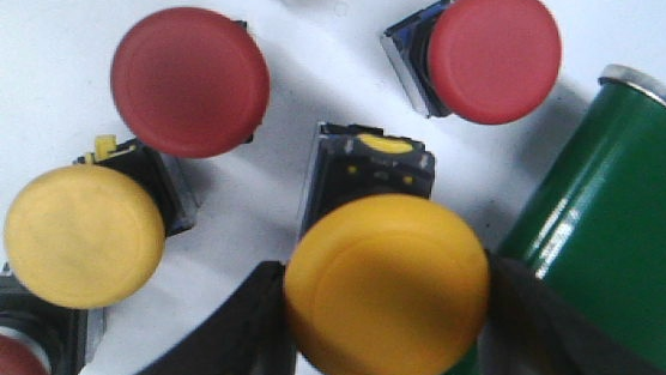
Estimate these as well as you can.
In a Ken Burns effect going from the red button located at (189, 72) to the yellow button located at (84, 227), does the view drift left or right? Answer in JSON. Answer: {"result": "left"}
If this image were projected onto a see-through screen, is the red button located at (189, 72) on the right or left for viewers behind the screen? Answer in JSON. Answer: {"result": "right"}
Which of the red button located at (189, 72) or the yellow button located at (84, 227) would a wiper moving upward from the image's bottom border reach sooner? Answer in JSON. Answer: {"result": "the yellow button"}
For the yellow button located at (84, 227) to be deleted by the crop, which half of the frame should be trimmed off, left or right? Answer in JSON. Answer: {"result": "left"}
